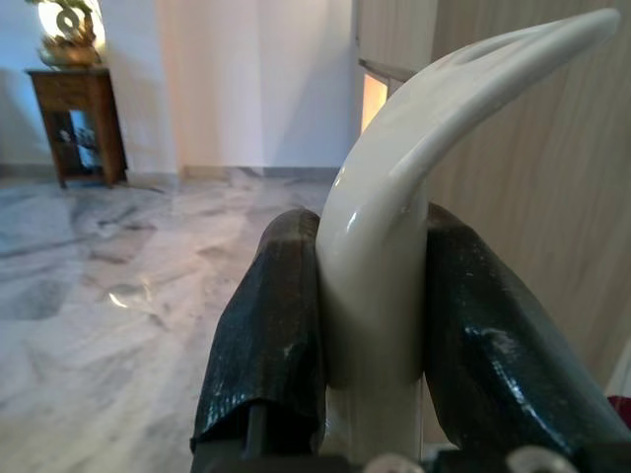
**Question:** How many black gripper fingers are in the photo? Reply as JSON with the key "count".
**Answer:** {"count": 2}

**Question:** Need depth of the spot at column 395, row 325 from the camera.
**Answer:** around 0.068 m

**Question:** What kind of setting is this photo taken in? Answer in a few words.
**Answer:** Indoor room with a marble-patterned floor

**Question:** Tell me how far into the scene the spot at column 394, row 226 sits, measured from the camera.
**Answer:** around 0.062 m

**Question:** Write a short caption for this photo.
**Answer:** Black gripper holding a glossy, curved off-white object

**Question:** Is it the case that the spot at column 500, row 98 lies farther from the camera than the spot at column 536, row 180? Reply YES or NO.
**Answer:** NO

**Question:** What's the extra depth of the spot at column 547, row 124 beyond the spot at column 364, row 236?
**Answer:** around 0.505 m

